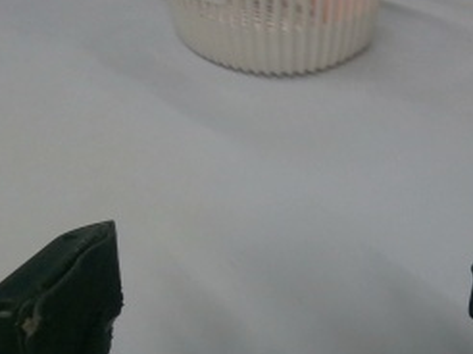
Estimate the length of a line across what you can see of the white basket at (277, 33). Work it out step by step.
True span ≈ 12.7 cm
Edges: (179, 32), (372, 32)
Span in the image = 372 − 179 = 193 px
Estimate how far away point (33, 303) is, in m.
0.060
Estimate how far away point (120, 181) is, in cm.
21.1
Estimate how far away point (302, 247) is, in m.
0.179
